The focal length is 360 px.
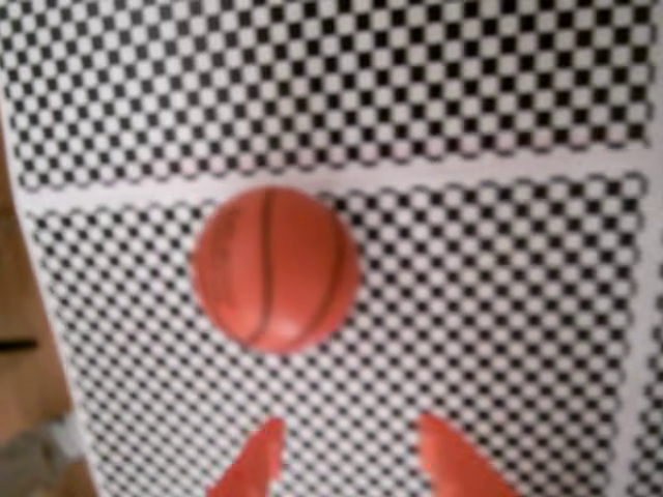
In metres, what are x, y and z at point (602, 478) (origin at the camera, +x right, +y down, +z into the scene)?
(0.133, 0.110, 0.172)

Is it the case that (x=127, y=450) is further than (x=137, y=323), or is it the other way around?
(x=127, y=450)

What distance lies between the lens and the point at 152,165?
0.158 meters

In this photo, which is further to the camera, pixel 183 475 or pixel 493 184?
pixel 183 475

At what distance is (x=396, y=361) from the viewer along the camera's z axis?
6.85 inches

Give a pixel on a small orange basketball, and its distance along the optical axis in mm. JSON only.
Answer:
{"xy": [274, 267], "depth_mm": 107}

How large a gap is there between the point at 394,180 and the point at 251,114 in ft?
0.214

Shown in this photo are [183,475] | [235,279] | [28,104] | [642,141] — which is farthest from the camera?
[183,475]

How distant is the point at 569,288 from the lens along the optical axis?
0.505 feet

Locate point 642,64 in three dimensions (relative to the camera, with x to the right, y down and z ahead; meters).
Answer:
(0.117, -0.070, 0.130)

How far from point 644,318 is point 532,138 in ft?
0.300

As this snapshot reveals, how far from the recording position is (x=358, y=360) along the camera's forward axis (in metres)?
0.174

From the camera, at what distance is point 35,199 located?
0.548 feet

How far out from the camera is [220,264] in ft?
0.361

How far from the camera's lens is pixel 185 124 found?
0.501 ft

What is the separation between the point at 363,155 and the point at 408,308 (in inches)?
2.79

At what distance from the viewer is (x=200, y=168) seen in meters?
0.156

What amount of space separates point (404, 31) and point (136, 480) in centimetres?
26.7
